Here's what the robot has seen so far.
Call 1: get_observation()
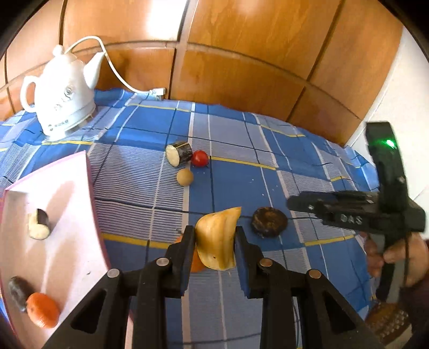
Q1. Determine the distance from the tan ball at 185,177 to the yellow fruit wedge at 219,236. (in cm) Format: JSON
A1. {"result_cm": 13.0}

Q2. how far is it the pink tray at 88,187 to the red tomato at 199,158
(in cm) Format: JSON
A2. {"result_cm": 16.2}

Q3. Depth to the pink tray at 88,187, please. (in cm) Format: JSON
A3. {"result_cm": 15.1}

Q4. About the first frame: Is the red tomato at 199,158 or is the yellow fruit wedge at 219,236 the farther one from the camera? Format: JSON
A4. {"result": "red tomato"}

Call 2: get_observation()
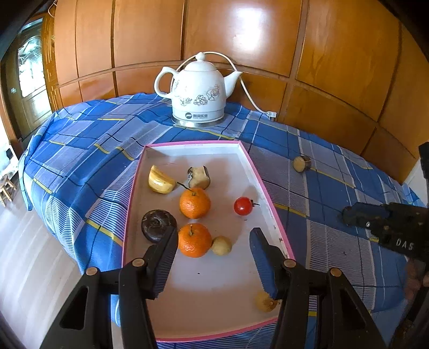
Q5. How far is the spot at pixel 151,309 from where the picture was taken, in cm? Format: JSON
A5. {"result_cm": 13.4}

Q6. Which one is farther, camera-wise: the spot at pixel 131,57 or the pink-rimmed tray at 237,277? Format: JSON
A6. {"result": "spot at pixel 131,57"}

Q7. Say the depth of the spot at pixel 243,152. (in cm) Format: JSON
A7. {"result_cm": 29.8}

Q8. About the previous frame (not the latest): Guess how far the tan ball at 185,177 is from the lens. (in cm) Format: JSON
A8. {"result_cm": 21.9}

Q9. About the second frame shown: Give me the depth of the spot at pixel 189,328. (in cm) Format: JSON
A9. {"result_cm": 12.5}

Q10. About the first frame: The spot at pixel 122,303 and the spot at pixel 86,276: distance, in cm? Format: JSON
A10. {"result_cm": 12.2}

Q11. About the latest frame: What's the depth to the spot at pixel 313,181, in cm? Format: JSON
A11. {"result_cm": 31.4}

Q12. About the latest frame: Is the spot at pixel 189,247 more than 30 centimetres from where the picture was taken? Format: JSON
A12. {"result": false}

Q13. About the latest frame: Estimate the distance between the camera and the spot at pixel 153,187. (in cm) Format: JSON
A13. {"result_cm": 23.7}

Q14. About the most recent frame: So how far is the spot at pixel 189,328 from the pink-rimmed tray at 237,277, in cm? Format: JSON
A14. {"result_cm": 8.2}

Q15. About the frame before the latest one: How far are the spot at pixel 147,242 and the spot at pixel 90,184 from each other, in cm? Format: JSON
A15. {"result_cm": 10.6}

